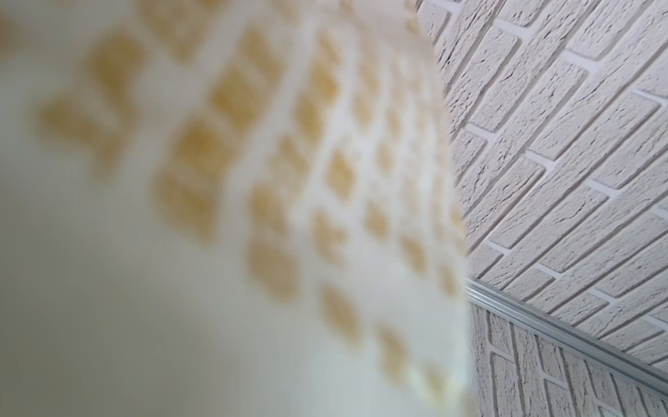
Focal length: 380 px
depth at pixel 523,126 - 605 millimeters
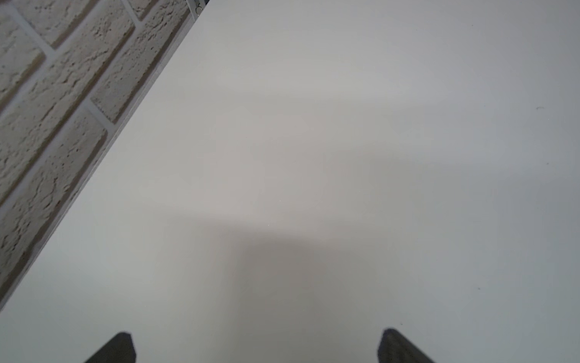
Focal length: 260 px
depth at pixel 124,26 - 290 millimeters
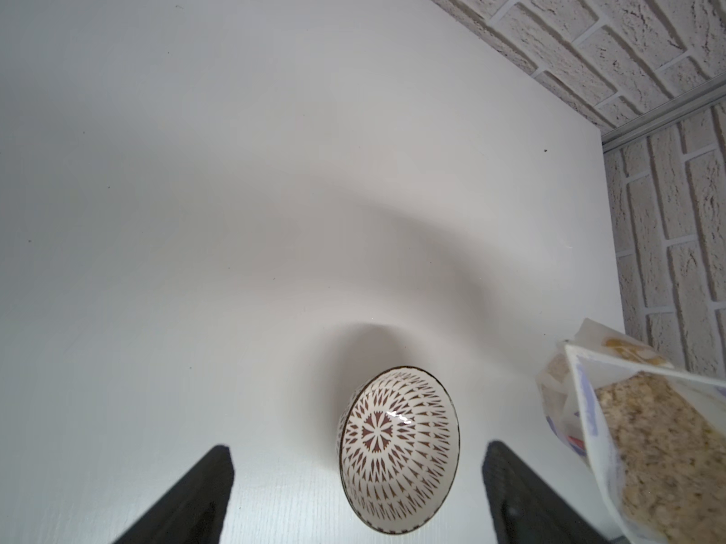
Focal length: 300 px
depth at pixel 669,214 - 590 millimeters
